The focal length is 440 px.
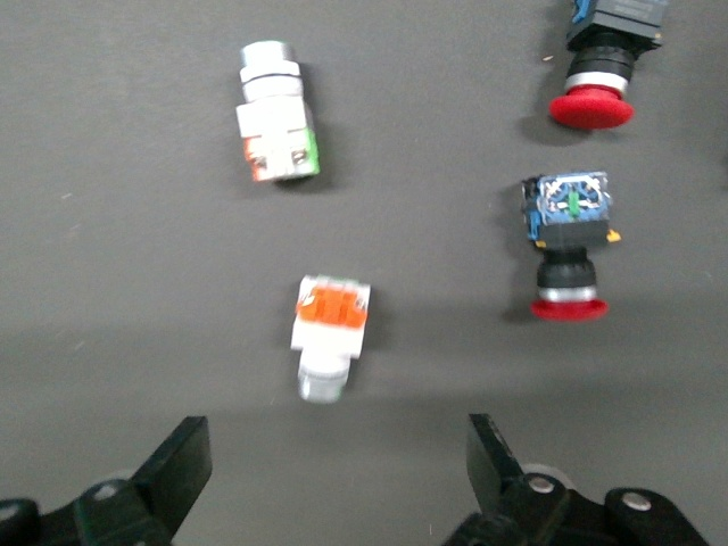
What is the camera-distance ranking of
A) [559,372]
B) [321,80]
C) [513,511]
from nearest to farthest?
1. [513,511]
2. [321,80]
3. [559,372]

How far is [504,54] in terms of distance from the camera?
23.0 centimetres

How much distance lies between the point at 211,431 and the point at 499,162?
0.23m

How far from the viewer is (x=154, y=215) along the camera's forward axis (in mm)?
245

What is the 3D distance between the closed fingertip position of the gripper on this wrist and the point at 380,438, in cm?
11.5

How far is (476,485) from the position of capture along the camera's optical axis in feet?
0.45

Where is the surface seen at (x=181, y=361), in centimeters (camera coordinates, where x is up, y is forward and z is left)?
(-5.0, 26.1, 11.1)

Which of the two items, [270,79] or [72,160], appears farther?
[72,160]

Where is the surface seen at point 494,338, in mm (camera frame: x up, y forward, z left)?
(-36, 260, -75)

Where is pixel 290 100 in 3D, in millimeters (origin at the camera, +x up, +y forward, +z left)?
(82, 204, 36)

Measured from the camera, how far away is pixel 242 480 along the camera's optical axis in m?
0.28

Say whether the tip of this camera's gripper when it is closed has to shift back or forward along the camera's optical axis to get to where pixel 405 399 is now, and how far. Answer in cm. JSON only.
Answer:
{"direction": "forward", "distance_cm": 10.3}

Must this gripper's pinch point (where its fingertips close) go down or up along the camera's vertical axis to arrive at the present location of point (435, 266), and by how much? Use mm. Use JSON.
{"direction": "up", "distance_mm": 69}

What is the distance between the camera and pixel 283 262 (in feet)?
0.82

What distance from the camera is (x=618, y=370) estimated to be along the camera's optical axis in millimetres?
264

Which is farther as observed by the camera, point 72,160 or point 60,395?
point 60,395

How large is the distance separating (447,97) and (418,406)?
0.18 meters

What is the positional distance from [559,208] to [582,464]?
0.551 ft

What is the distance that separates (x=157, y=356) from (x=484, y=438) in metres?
0.21

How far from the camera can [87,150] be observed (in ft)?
0.78

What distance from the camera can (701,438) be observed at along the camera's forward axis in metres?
0.27

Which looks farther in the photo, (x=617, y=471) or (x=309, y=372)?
(x=617, y=471)

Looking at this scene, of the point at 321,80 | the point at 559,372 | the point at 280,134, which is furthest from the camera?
the point at 559,372

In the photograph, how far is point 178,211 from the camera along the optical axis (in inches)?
9.63

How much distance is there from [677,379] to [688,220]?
0.316ft

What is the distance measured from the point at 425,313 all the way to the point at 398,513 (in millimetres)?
134

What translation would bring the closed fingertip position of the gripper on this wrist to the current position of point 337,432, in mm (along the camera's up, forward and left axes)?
(-33, 107, 8)
